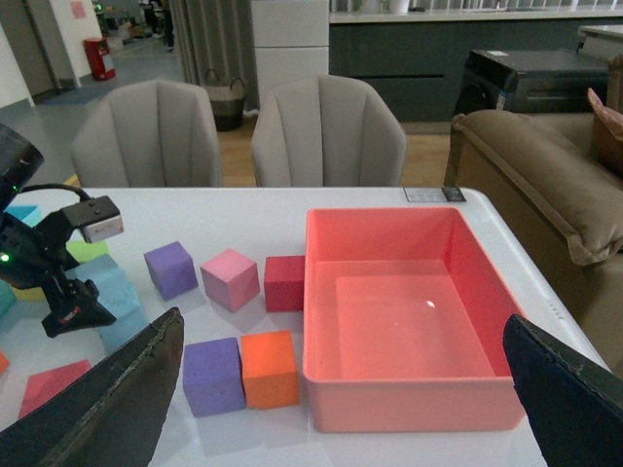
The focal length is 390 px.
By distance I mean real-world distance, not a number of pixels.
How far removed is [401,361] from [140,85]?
113.5 centimetres

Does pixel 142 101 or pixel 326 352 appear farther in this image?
pixel 142 101

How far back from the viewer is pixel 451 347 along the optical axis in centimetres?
51.2

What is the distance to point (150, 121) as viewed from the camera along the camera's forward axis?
1.203m

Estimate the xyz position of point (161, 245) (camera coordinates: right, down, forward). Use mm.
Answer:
(-284, 14, 728)

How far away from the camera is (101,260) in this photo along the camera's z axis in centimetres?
48.9

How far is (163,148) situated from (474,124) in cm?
119.4

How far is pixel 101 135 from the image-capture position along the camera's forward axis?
3.832ft

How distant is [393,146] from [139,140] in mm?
790

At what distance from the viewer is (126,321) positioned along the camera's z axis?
49.3cm

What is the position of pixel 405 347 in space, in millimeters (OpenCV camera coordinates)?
(124, 146, 514)

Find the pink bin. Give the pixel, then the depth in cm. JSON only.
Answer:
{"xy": [409, 410], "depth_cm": 38.6}

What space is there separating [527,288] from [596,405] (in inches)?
24.39

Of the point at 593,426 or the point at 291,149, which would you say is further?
the point at 291,149

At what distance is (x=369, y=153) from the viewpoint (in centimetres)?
121.5

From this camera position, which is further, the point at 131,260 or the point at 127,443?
the point at 131,260

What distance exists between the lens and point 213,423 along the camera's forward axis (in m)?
0.432

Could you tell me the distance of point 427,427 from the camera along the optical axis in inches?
16.13
